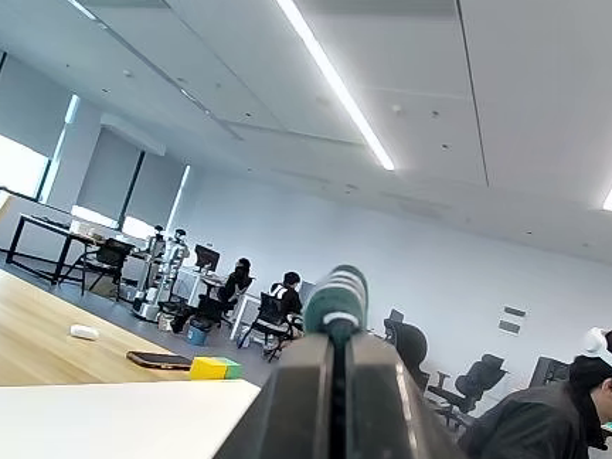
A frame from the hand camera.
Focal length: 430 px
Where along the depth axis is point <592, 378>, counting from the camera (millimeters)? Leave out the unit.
987
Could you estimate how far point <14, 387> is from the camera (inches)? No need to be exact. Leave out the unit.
20
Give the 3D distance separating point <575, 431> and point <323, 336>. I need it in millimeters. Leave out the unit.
1108
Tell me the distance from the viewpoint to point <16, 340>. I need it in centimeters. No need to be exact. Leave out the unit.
69
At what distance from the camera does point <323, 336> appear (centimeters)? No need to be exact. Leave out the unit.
9
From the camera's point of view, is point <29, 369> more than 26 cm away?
Yes
